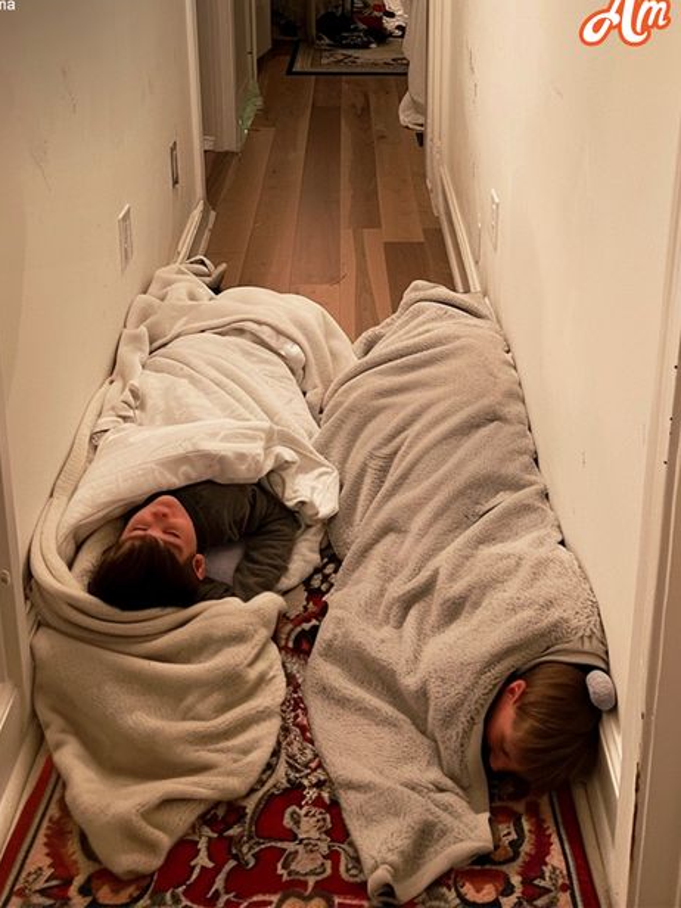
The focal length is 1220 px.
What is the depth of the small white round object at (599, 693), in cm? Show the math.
Opposite edges: (595, 669), (607, 712)
True size: about 5.6 cm
Apparent size = sqrt((607 - 595)^2 + (712 - 669)^2) = 45 px
Depth = focal length * true size / apparent size = 1220 * 5.6 / 45 = 151.8 cm
